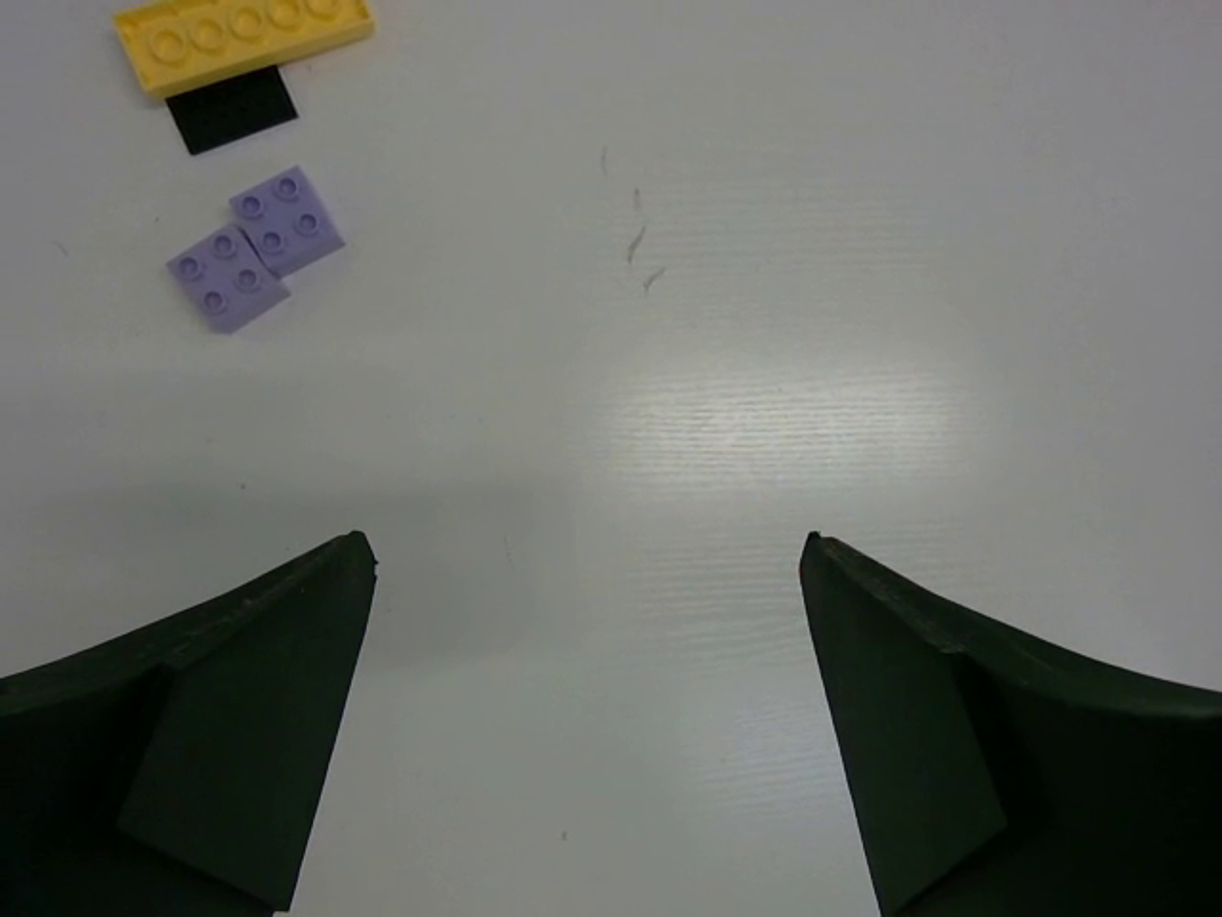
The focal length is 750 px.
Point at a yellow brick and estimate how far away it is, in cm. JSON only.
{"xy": [184, 46], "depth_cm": 29.6}
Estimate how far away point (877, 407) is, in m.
0.36
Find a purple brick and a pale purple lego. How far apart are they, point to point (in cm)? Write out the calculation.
Purple brick: at (281, 214), depth ≈ 30.1 cm
Pale purple lego: at (222, 276), depth ≈ 29.9 cm
Difference across the image ≈ 3.4 cm
Depth difference = 30.1 - 29.9 = 0.2 cm
Total distance = sqrt(difference across the image^2 + depth difference^2) = sqrt(3.4^2 + 0.2^2) = 3.4 cm
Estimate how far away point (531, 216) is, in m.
0.33
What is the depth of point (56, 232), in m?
0.31
